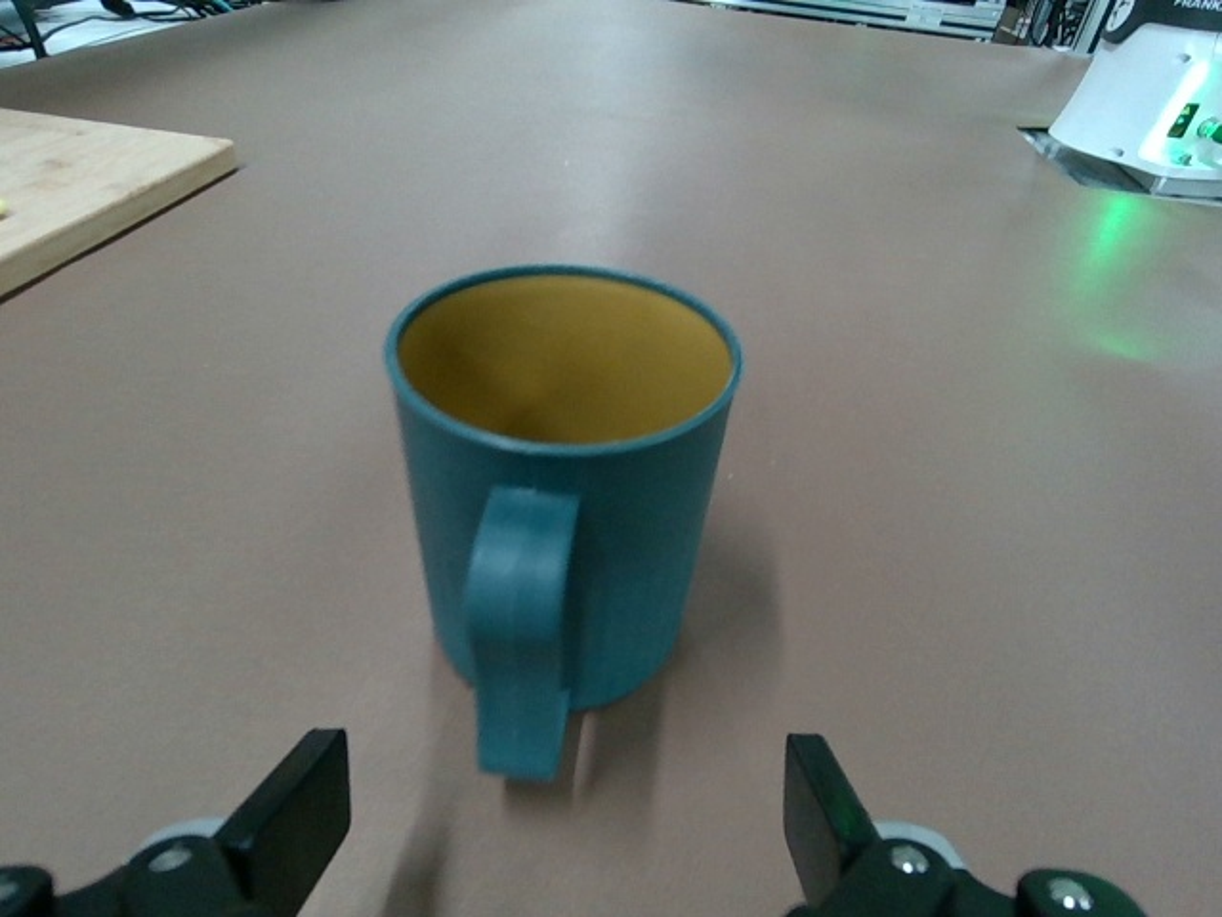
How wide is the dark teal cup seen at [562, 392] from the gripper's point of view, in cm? about 7.1 cm
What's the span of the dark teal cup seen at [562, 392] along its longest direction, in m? about 0.119 m
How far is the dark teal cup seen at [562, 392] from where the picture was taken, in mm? about 216 mm
